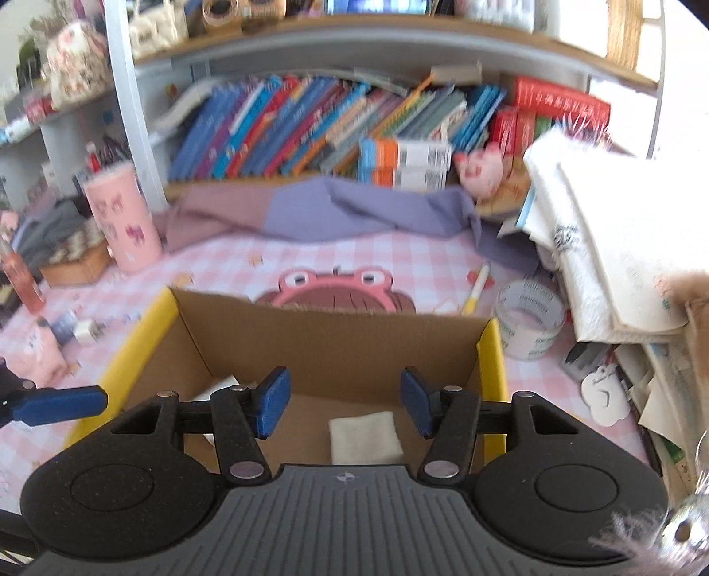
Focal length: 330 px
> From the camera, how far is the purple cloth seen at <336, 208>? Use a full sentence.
Judging by eye, the purple cloth seen at <336, 208> is 47.8 centimetres from the camera.
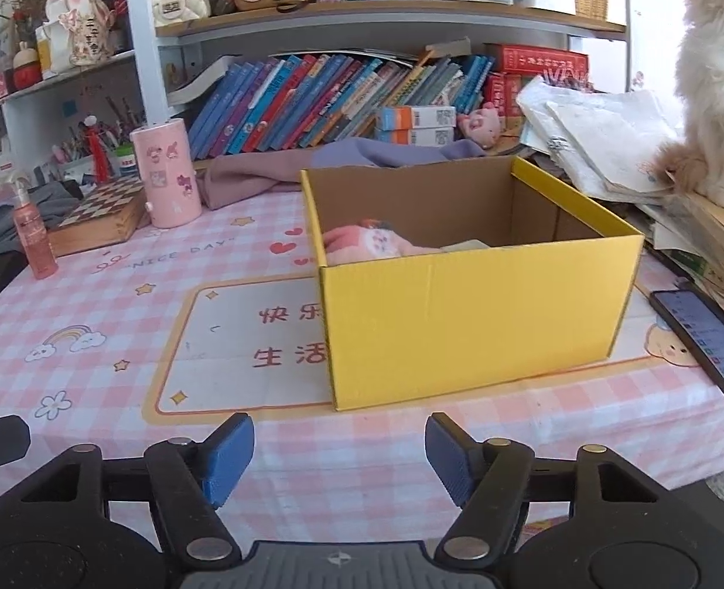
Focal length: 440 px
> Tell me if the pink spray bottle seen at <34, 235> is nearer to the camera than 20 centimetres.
No.
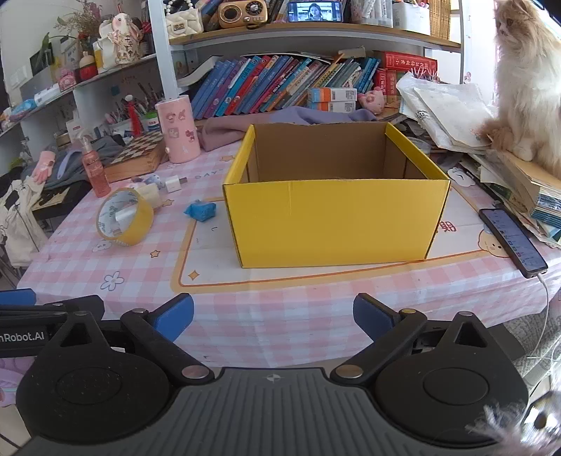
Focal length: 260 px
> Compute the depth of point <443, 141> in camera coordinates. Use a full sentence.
The scene depth at point <443, 141> is 44.9 centimetres.
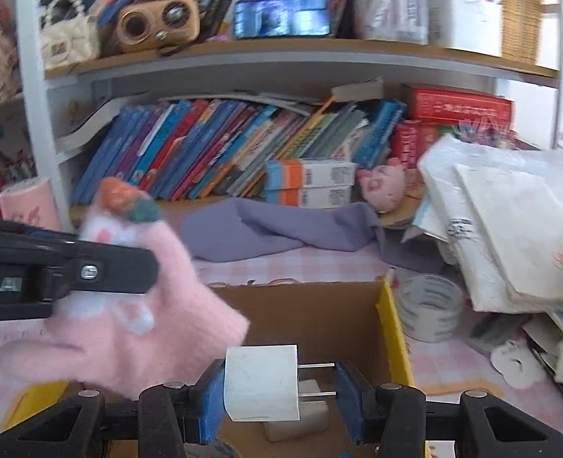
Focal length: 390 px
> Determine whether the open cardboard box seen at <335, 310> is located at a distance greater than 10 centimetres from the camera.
Yes.
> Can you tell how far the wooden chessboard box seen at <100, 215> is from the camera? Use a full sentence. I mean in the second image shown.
Relative to the camera, the wooden chessboard box seen at <100, 215> sits at a depth of 58.2 centimetres.
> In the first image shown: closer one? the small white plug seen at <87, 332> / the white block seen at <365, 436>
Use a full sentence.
Of the white block seen at <365, 436> and the small white plug seen at <87, 332>, the one nearer the lens is the white block.
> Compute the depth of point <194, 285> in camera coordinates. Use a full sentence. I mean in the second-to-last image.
Looking through the camera, point <194, 285> is about 30.5 centimetres away.
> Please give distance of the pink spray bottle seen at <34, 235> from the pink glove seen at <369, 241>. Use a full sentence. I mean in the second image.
The distance from the pink spray bottle seen at <34, 235> to the pink glove seen at <369, 241> is 47.7 centimetres.
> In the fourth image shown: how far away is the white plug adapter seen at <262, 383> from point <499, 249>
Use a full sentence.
As the crow flies, point <499, 249> to the white plug adapter seen at <262, 383> is 39.1 centimetres.
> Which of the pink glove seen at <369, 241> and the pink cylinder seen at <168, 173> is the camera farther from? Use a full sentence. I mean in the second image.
Depth comparison of the pink glove seen at <369, 241> and the pink cylinder seen at <168, 173>: the farther is the pink cylinder.
